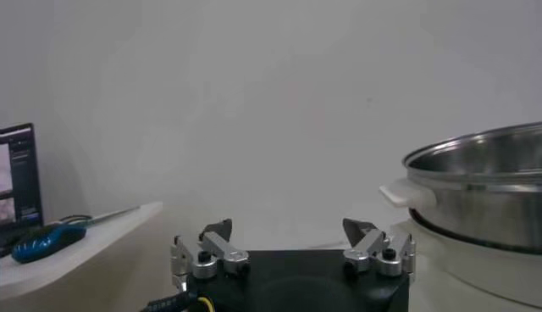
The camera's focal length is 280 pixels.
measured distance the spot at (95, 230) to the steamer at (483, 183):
56.1 cm
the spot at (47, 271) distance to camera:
32.7 cm
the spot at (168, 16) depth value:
65.6 cm
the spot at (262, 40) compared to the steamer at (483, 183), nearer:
the steamer at (483, 183)
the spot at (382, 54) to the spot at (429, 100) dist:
14.6 cm
